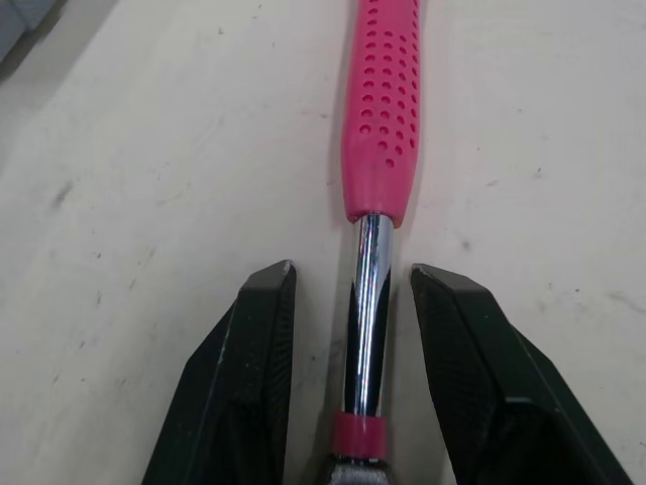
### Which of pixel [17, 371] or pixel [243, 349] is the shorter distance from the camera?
Pixel [243, 349], by the look of it.

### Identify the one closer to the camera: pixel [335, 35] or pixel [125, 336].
Going with pixel [125, 336].

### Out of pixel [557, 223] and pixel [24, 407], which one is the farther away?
That's pixel [557, 223].

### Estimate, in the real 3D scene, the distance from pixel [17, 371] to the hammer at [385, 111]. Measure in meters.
They're about 0.108 metres apart.

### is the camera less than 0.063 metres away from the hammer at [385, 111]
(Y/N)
N

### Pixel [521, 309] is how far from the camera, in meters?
It's roughly 0.101 metres from the lens.

